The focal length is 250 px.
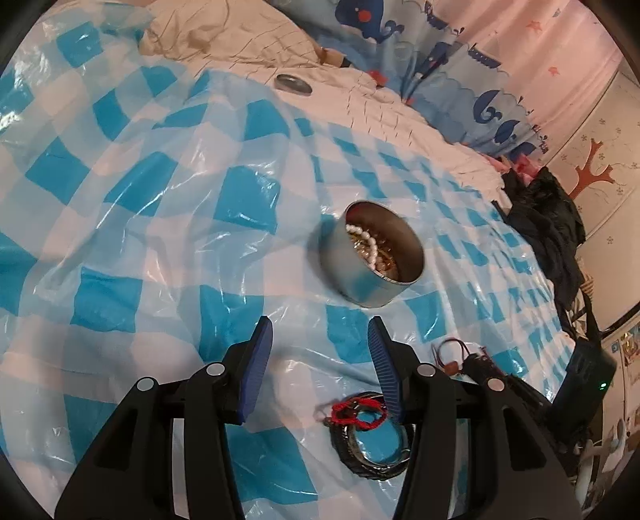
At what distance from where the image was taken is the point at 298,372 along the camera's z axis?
0.531 ft

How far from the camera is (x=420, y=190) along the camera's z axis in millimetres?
397

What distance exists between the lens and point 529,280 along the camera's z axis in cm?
51.9

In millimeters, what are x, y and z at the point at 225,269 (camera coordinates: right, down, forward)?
(-70, 7, 178)

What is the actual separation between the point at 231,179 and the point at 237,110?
11.5cm

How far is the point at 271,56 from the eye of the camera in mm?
541

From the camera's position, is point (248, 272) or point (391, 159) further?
point (391, 159)

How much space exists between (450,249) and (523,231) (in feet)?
2.173

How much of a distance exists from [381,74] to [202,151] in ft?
3.031

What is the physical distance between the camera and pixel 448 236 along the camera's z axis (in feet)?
1.201

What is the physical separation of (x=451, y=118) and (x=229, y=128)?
98.6cm

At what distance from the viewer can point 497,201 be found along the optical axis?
78.0 cm

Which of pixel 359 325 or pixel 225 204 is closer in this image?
pixel 225 204

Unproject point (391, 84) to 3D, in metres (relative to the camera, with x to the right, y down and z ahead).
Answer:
(0.300, -0.723, 0.788)

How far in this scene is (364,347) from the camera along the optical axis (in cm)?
20.4

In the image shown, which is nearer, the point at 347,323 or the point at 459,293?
the point at 347,323

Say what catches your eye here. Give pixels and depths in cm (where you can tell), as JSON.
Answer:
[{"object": "round silver tin", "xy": [376, 256], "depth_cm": 25.4}, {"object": "red string bracelet", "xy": [365, 419]}, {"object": "blue-checked plastic sheet", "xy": [121, 248], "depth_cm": 14.4}]

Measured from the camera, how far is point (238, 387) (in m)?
0.071
